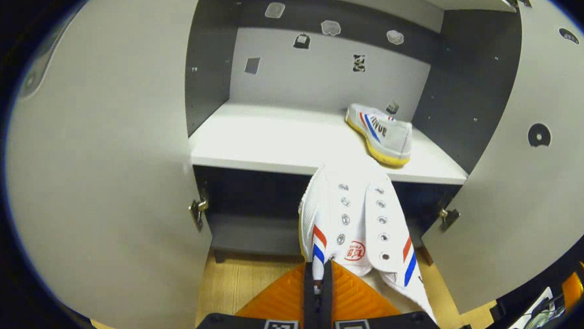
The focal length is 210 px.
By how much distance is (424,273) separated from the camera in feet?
1.217

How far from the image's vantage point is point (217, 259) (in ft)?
1.216

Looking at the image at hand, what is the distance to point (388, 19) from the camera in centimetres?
31.8

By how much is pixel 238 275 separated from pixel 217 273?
0.044 meters

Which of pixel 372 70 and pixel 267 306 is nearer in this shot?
pixel 267 306

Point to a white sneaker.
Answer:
(356,224)

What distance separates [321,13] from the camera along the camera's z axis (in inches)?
12.72

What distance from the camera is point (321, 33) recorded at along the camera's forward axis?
0.354 m

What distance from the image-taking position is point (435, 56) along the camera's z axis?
36.2cm

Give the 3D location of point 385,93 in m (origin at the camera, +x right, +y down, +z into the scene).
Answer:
(0.218, -0.194, 0.436)

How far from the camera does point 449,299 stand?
291 mm

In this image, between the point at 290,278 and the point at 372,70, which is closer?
the point at 290,278

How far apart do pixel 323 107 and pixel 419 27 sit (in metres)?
0.339

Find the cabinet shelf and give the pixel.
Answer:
(272, 142)

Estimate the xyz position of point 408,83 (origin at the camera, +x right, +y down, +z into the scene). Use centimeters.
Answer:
(27.2, -22.6, 41.2)

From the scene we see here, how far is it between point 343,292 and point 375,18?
0.516 metres

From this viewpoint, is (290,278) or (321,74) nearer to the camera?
(290,278)

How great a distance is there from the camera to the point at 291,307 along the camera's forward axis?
3.12 inches

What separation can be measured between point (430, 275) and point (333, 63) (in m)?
0.613
